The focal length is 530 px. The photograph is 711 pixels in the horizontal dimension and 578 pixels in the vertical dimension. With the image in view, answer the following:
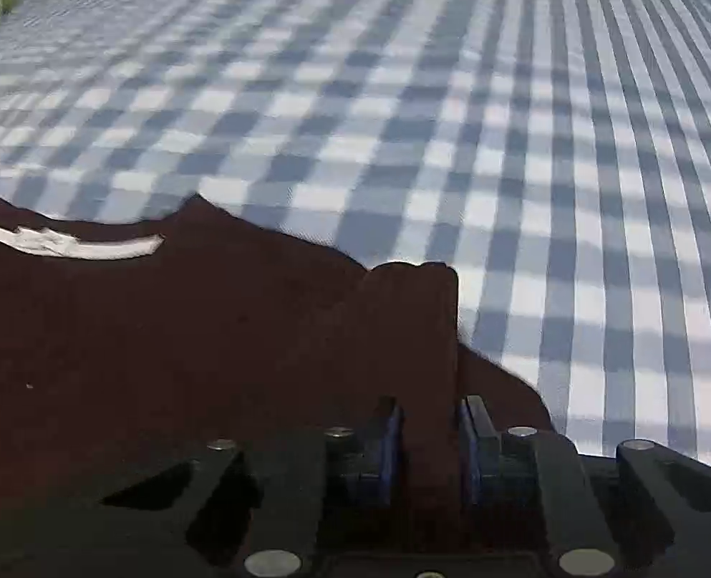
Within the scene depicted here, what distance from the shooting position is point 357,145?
32.8 centimetres

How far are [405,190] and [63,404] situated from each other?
213mm

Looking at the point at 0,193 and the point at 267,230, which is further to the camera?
the point at 0,193

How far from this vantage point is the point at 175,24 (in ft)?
1.663

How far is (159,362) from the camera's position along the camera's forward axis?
0.232 m

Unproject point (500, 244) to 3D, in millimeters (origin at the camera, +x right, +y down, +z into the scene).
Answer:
(73, -23, 265)

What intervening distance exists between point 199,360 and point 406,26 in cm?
36.9

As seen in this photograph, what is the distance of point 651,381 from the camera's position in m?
0.206

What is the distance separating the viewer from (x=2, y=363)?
0.780 feet

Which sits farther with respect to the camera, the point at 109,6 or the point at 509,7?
the point at 109,6

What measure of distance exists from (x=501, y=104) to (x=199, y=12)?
0.375 m

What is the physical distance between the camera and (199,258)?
0.882 feet

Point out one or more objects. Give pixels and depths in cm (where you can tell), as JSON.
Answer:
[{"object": "neck band", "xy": [67, 242]}, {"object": "shirt", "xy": [103, 346], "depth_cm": 24.0}]

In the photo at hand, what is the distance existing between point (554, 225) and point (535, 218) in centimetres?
1.1

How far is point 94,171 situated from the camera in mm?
336

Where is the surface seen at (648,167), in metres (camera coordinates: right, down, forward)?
(0.187, -0.079, 0.301)

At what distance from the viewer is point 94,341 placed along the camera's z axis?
242mm

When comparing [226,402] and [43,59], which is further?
[43,59]
